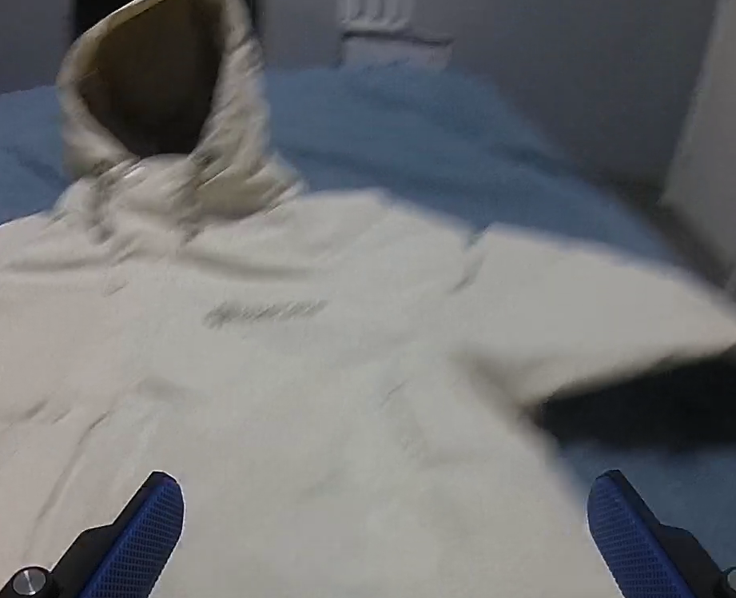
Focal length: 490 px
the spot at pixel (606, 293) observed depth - 35 cm
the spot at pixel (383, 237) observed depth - 43 cm
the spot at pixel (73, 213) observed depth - 43 cm
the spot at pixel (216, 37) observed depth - 48 cm
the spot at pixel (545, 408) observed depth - 31 cm
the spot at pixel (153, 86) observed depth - 50 cm
